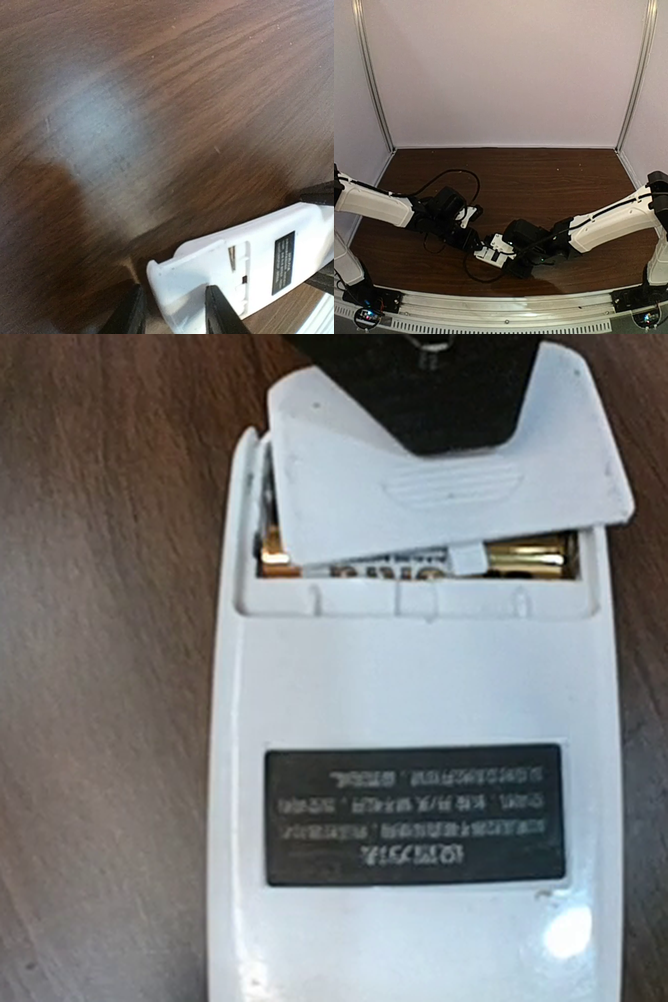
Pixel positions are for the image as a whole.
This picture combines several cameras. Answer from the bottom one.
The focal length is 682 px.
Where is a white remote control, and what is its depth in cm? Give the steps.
Position in the image: (414, 872)
Opposite edges: (210, 754), (617, 763)
Apparent size = √((617 − 210)² + (763 − 754)²) = 407 px
Real size ≈ 5.2 cm
Depth = focal length × real size ÷ apparent size = 682 × 5.2 ÷ 407 = 8.7 cm
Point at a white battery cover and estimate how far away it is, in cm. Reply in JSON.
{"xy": [446, 475], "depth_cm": 8.9}
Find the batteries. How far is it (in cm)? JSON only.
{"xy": [522, 557], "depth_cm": 9.0}
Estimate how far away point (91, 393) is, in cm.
10.7
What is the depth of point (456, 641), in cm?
8.6
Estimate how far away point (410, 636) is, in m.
0.086
